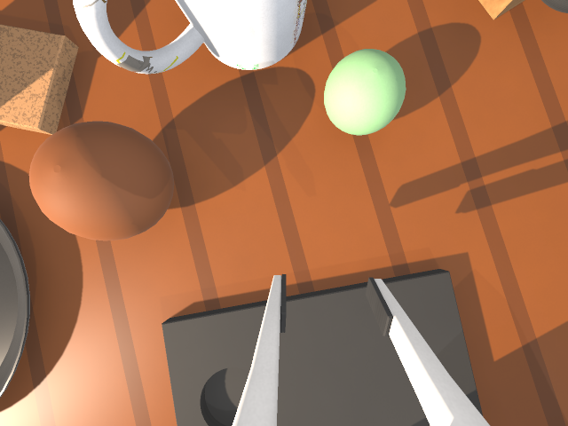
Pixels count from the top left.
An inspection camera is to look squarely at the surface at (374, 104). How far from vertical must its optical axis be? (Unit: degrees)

40

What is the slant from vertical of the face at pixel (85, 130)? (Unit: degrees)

51

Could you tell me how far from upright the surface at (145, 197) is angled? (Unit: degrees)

25

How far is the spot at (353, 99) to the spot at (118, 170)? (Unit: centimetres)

10.5

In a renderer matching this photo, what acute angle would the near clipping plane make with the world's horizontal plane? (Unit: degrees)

4

